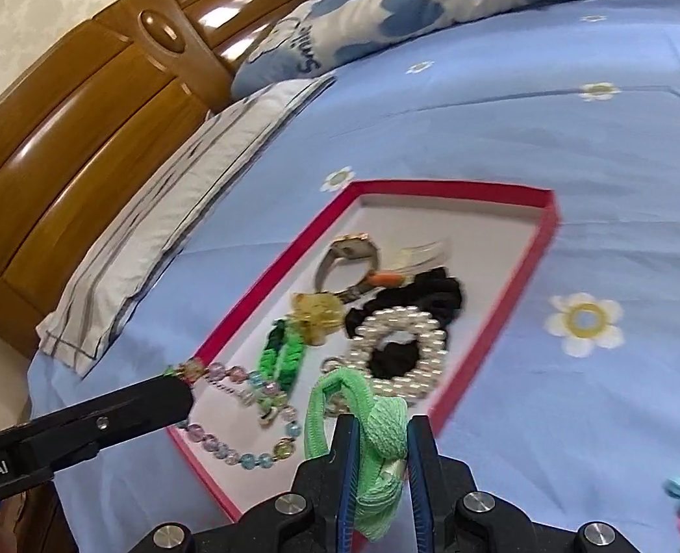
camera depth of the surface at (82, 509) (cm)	32.3
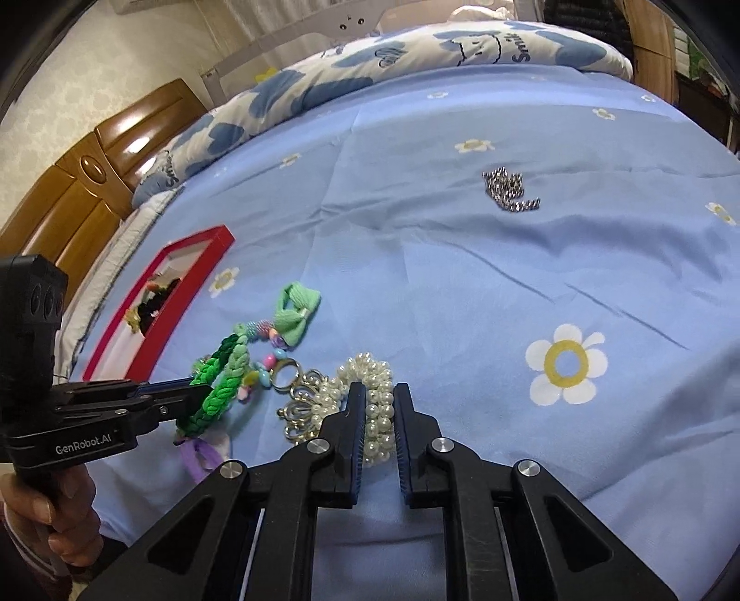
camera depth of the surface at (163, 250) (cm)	41.1
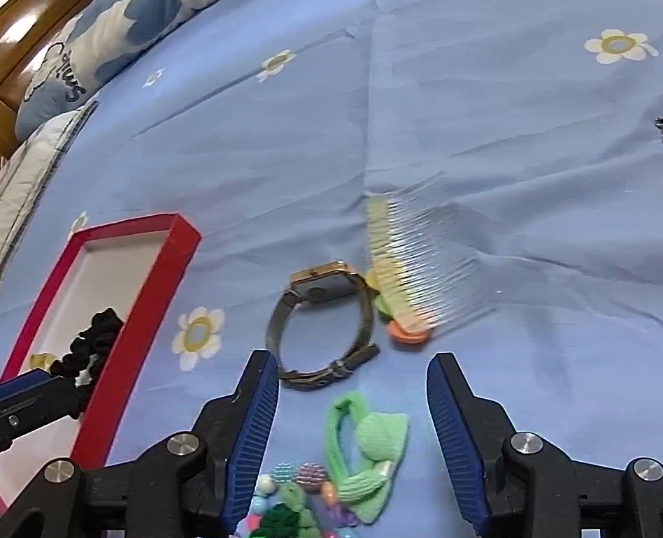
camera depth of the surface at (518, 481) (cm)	6.9
